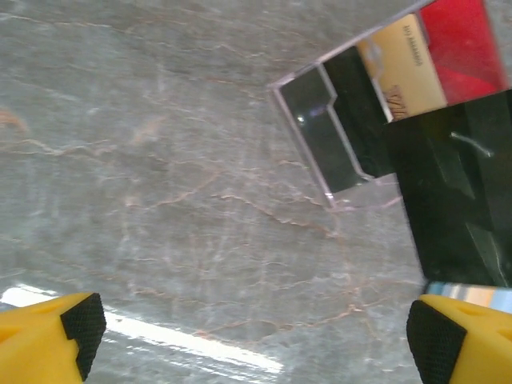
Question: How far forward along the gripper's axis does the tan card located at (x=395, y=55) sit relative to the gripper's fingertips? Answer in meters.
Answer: 0.143 meters along the approach axis.

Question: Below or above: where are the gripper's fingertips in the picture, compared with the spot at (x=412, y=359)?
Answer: The gripper's fingertips appear above the spot at (x=412, y=359) in the picture.

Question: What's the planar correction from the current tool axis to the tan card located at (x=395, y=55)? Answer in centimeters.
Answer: The gripper should go 8.6 centimeters to the right and 6.4 centimeters up.

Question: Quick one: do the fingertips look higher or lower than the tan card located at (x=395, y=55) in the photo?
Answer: In the photo, the fingertips appear lower than the tan card located at (x=395, y=55).

